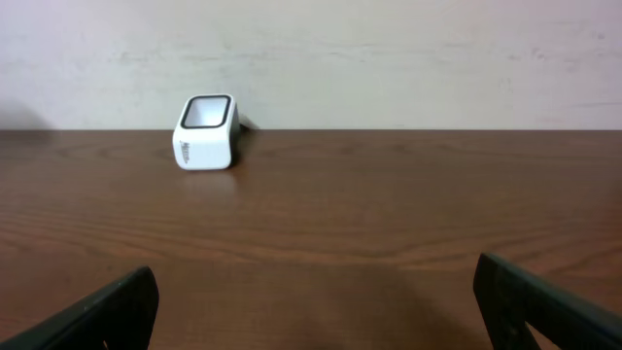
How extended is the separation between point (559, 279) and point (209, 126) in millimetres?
462

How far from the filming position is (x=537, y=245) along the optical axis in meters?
0.328

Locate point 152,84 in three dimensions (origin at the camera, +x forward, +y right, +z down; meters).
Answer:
(0.609, -0.303, -0.174)

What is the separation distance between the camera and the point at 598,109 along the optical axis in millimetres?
544

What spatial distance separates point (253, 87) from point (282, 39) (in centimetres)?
10.3

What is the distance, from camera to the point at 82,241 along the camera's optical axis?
1.207 ft

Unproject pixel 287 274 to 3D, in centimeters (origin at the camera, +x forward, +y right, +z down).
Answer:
(31.2, -2.1, 10.0)

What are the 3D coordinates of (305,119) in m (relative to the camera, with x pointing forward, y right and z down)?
(0.611, -0.005, -0.106)

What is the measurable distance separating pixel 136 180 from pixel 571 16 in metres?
0.715

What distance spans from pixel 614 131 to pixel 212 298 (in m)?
0.709

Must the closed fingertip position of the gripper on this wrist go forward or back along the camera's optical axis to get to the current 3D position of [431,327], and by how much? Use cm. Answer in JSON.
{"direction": "forward", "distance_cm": 16.3}

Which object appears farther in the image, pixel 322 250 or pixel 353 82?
pixel 353 82

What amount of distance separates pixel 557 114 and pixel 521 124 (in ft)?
0.190

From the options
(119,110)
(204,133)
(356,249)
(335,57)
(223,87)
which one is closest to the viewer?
(356,249)

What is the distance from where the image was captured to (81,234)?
0.378 metres

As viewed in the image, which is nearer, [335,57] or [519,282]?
[519,282]

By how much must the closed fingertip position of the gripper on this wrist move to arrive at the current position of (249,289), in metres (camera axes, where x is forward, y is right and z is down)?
(0.205, -0.056, 0.075)

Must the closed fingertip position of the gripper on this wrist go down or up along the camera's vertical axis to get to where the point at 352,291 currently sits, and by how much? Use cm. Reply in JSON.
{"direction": "down", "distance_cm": 7.4}

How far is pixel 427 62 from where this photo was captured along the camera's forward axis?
535 millimetres

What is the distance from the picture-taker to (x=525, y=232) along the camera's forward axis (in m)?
0.346

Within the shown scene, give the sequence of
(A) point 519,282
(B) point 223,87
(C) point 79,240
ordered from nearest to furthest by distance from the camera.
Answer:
(A) point 519,282, (C) point 79,240, (B) point 223,87

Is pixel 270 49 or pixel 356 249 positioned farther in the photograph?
pixel 270 49

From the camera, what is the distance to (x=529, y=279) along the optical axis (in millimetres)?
74

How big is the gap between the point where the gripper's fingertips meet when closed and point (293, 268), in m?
0.232

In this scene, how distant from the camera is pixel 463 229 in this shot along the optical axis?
1.161 feet

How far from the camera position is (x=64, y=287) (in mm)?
311
